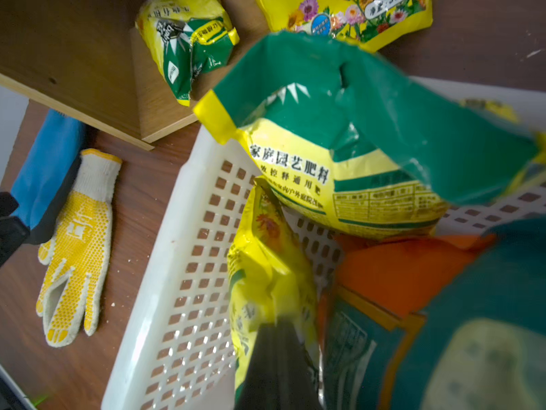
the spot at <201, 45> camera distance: 220 mm
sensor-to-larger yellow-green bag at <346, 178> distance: 95 mm
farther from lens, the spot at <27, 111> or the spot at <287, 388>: The spot at <27, 111>
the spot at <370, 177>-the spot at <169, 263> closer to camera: The spot at <370, 177>
